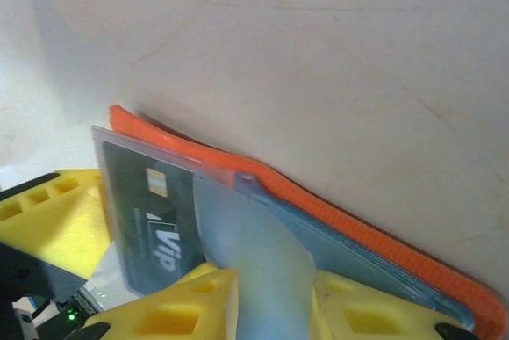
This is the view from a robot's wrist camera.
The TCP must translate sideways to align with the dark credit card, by 5cm to the left.
